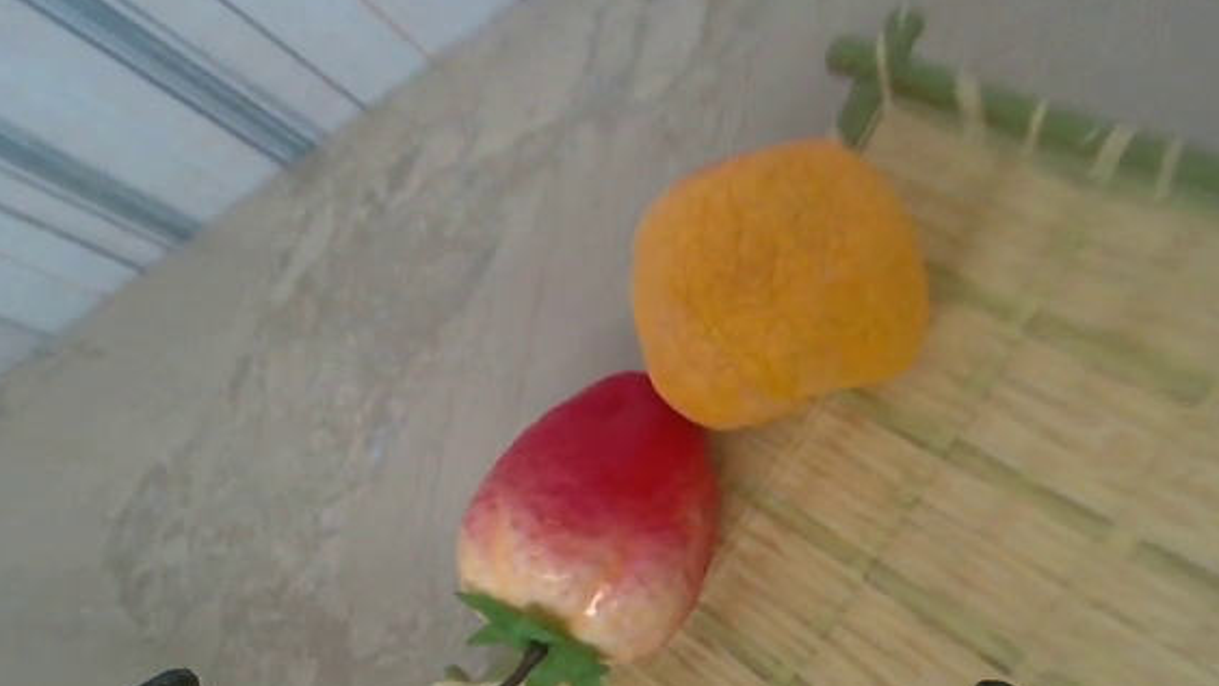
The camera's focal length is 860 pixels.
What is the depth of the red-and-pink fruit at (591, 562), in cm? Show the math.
True size ≈ 5.7 cm
Opposite edges: (493, 468), (670, 637)
Size in the image = √((670 - 493)² + (637 - 468)²) = 245 px
Depth = focal length · true size / size in the image = 860 · 5.7 / 245 = 20.0 cm
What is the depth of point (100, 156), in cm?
36.9
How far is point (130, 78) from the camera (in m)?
0.34
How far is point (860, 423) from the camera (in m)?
0.21
